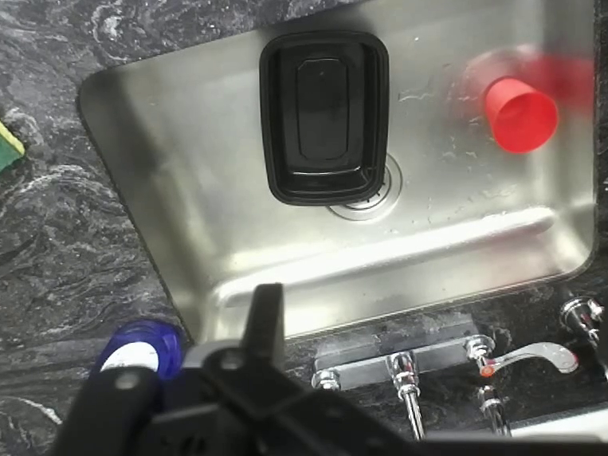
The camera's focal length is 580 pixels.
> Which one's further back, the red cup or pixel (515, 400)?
Pixel (515, 400).
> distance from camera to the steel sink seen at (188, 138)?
77.2 cm.
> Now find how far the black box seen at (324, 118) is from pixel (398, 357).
34.0 cm.
